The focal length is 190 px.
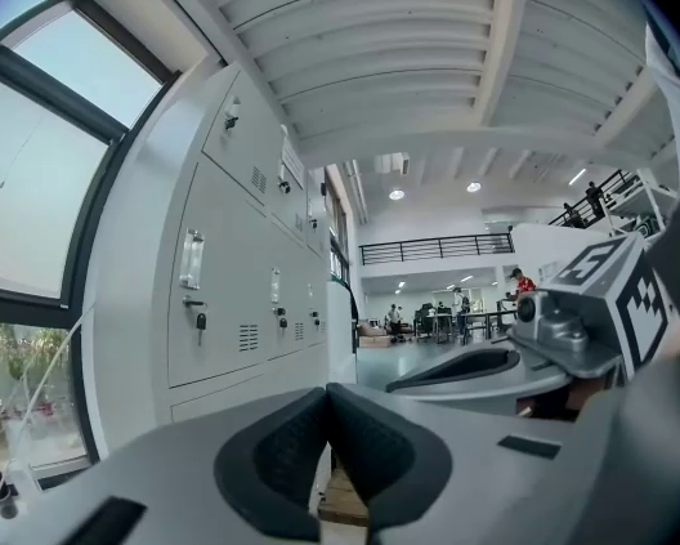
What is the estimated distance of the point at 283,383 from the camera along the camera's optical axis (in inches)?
20.80

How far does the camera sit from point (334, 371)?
3.209 feet

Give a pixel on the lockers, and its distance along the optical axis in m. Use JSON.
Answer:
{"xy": [236, 284], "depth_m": 0.397}

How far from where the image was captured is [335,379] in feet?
3.165

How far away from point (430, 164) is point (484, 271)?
3.491 meters

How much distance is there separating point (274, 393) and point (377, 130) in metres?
2.093

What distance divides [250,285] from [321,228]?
0.731m

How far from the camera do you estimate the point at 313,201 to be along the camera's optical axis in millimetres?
1015

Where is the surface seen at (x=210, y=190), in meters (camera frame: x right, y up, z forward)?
(-0.262, 0.176, 0.340)

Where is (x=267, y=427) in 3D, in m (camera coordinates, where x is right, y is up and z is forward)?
(-0.027, -0.060, 0.059)

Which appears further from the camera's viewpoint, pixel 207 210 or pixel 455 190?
pixel 455 190

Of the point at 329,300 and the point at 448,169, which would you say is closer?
the point at 329,300

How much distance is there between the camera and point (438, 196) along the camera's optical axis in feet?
18.859

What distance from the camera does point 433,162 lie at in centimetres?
478.4

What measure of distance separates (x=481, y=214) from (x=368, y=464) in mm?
7196

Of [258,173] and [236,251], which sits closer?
[236,251]

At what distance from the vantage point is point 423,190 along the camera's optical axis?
5.814 metres

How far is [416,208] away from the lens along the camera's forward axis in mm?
6010
